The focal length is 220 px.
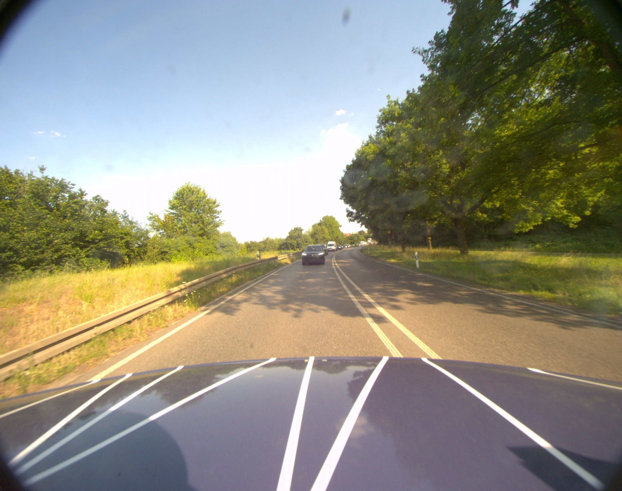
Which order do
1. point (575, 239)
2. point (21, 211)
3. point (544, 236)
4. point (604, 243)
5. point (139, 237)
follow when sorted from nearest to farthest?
point (21, 211)
point (139, 237)
point (604, 243)
point (575, 239)
point (544, 236)

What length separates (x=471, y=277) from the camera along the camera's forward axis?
930 cm

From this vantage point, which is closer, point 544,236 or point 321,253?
point 321,253

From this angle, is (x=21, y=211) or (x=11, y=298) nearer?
(x=11, y=298)

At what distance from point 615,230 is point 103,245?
45915 mm

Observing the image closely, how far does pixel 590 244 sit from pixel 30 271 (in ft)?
139

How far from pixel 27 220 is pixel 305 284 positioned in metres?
14.7

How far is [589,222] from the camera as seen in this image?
26180 mm

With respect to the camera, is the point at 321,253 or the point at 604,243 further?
the point at 604,243

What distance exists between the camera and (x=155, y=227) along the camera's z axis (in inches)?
847

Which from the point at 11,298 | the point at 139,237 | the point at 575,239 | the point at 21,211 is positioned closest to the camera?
the point at 11,298

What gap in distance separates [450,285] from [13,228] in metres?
20.6

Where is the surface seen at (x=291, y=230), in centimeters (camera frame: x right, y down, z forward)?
(-682, -583, 7128)

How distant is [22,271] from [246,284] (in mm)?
11928

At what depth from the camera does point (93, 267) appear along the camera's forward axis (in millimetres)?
14103

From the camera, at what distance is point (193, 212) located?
1014 inches

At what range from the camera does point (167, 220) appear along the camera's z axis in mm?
22362

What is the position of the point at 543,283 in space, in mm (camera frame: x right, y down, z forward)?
(8084, 1249, 7627)

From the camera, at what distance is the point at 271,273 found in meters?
13.6

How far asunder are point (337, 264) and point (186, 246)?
1512 centimetres

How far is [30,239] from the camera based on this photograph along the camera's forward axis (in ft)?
35.1

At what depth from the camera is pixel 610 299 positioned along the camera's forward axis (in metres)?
5.57

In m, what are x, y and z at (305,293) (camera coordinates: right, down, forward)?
(-0.25, 1.62, 7.80)
